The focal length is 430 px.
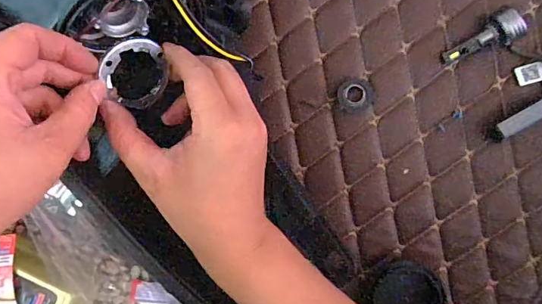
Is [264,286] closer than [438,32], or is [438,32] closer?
[264,286]

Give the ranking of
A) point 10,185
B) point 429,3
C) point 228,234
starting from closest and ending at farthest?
point 10,185, point 228,234, point 429,3

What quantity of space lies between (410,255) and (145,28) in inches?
13.39

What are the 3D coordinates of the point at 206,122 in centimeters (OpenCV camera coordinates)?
(-3.9, -1.8, 25.7)

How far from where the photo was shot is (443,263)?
0.454 metres

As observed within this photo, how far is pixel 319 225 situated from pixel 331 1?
230 millimetres

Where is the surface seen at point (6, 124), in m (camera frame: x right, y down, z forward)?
(-0.134, -0.014, 0.216)

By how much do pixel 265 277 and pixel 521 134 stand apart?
307 millimetres

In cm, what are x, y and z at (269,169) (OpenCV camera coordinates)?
(-0.1, 1.8, 45.7)

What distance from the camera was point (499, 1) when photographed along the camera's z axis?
40.6cm

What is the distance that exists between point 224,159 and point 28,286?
306 mm

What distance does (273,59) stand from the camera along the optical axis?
439 millimetres

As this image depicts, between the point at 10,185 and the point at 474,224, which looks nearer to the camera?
the point at 10,185

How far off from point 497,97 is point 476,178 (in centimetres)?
8.4

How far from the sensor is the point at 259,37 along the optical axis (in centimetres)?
43.7

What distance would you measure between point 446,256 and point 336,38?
252mm

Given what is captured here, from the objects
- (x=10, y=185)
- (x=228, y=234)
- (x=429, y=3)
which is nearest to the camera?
(x=10, y=185)

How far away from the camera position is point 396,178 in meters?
0.446

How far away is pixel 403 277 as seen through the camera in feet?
1.492

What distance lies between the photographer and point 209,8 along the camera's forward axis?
0.325 metres

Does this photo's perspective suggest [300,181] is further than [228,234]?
Yes

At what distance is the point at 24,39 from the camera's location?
0.761 feet

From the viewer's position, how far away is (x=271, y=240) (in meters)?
0.288
